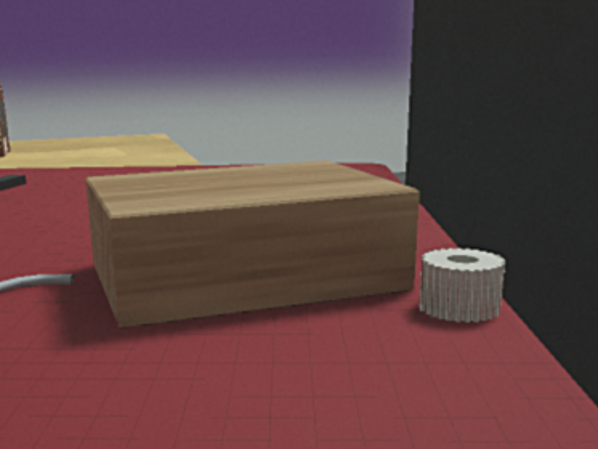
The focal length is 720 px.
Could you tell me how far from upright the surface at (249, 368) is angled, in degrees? Roughly 90°.
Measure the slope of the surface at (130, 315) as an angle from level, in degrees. Roughly 90°.
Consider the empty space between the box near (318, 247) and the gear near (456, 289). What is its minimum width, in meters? Roughly 0.009 m.
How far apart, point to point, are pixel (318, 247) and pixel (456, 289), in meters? Roughly 0.046 m.
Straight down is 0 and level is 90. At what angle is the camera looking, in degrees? Roughly 77°.
